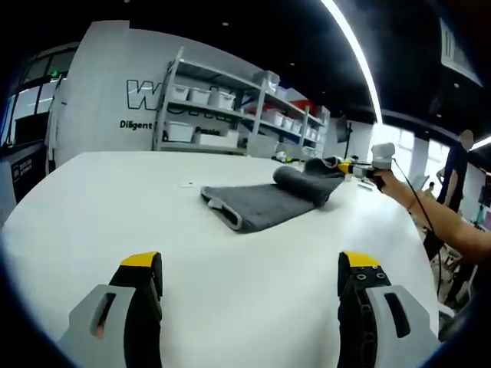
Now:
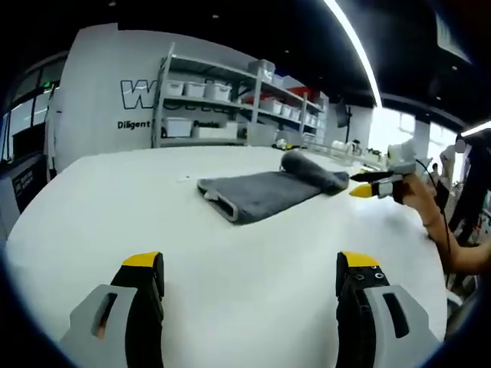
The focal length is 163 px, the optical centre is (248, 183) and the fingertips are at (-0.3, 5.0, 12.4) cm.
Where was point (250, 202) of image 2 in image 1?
[253, 213]
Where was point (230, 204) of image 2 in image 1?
[235, 213]
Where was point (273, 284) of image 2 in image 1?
[274, 289]
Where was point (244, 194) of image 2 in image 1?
[247, 204]
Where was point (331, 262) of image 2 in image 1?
[327, 272]
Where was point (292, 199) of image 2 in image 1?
[292, 212]
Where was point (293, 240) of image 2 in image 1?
[292, 250]
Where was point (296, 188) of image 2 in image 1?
[295, 202]
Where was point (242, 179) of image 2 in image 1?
[245, 189]
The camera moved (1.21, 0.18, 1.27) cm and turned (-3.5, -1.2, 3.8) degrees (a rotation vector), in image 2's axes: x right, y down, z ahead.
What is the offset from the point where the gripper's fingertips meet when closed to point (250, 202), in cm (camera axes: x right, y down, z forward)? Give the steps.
Match in image 1: (253, 213)
Lens distortion: small
Corrected for the turn = (253, 213) rotated by (3.5, 1.2, -3.8) degrees = (258, 202)
Parallax in x = 258 - 250 = 8 px, too small to triangulate
Estimated depth: about 26.4 cm
Right of the camera = (x - centre x) * depth / focal length = (250 - 248) * 26.4 / 163 = 0.3 cm
Down from the camera = (y - centre y) * depth / focal length = (202 - 183) * 26.4 / 163 = 3.1 cm
From the fingertips = (right, down, depth) - fingertips = (0.3, 3.1, 26.4) - (-0.3, 5.0, 12.4) = (0.6, -1.9, 14.0) cm
Would closing now pinch that exact spot? no
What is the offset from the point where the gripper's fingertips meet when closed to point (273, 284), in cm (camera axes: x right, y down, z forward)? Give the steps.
Match in image 1: (274, 289)
Lens distortion: too large to triangulate
Estimated depth: about 13.2 cm
Right of the camera: about 2.3 cm
Down from the camera: about 9.6 cm
From the fingertips = (right, down, depth) - fingertips = (2.3, 9.6, 13.2) - (-0.3, 5.0, 12.4) = (2.6, 4.6, 0.8) cm
Would closing now pinch that exact spot? no
